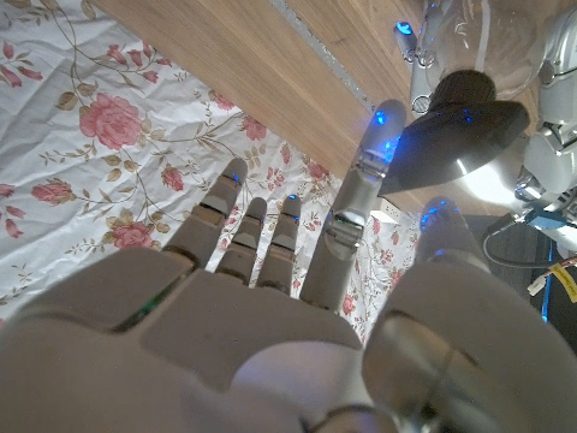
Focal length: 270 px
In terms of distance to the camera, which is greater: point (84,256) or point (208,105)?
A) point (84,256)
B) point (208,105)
B

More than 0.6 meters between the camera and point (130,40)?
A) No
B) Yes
A

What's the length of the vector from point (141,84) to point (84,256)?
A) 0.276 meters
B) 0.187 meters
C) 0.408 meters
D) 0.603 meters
A

